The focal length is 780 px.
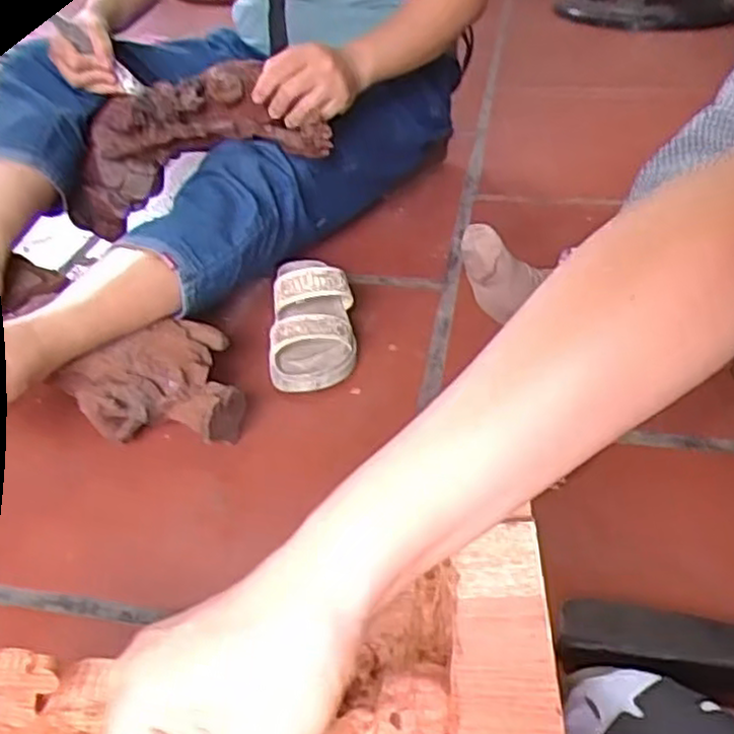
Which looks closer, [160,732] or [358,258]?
[160,732]

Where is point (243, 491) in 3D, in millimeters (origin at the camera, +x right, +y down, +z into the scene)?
(-113, 114, 714)

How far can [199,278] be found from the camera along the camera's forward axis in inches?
30.56

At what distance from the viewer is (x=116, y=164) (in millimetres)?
992

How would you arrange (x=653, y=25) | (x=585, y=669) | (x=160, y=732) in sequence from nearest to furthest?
(x=160, y=732) → (x=585, y=669) → (x=653, y=25)

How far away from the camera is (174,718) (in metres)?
0.243

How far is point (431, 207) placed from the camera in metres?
1.185

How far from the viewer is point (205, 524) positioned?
68.0cm

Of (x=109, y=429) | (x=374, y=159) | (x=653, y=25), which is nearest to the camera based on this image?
(x=109, y=429)

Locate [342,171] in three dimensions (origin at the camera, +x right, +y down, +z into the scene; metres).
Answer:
(-0.032, -0.248, 0.987)

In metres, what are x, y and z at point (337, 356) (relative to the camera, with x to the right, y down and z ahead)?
(-0.031, -0.011, 0.818)

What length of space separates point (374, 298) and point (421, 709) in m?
0.683

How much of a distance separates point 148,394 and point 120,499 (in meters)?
0.095

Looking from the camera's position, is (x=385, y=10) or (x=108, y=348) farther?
(x=385, y=10)

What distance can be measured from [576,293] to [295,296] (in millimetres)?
587

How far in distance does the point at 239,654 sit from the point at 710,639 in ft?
1.336

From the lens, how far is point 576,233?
42.79 inches

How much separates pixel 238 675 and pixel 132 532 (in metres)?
0.456

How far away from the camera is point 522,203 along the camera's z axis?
1.087 meters

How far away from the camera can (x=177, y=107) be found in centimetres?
88.1

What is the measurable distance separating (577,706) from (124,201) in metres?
0.823

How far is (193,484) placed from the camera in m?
0.712
